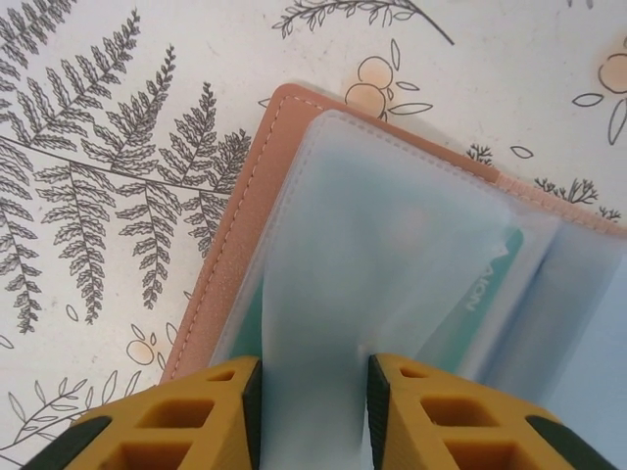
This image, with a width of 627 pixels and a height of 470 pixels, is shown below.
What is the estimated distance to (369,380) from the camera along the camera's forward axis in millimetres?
91

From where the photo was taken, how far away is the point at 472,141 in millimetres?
97

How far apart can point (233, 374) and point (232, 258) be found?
30mm

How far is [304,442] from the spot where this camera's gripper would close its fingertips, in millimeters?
19

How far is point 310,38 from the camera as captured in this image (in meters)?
0.096

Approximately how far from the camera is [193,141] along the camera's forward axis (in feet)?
0.330

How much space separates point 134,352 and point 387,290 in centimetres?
7.3

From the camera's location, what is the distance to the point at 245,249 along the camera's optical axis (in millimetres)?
98

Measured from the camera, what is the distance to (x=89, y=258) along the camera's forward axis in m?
0.106

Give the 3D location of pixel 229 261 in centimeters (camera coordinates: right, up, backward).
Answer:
(-2.2, -0.7, -9.9)

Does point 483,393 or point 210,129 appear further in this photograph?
point 210,129

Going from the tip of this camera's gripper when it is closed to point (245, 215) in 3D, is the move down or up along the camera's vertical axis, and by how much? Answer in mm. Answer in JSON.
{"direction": "up", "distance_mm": 39}

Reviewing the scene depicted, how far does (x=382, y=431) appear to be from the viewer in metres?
0.078

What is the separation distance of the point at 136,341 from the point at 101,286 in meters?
0.018

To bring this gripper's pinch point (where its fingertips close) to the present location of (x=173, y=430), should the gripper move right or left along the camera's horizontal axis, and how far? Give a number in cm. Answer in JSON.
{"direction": "left", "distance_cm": 2.3}

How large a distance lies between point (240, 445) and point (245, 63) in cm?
8.6

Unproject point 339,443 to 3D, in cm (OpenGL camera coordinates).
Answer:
(0.6, -5.4, -9.8)

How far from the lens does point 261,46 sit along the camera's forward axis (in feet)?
0.317

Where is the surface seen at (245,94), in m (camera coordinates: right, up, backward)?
(-0.018, 0.036, -0.098)

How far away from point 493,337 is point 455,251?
26mm

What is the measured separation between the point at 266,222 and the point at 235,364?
3.4 centimetres

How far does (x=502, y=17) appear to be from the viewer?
9.3cm

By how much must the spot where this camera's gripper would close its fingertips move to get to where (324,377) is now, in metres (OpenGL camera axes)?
(0.002, -0.001, -0.002)

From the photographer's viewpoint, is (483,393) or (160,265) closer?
(483,393)
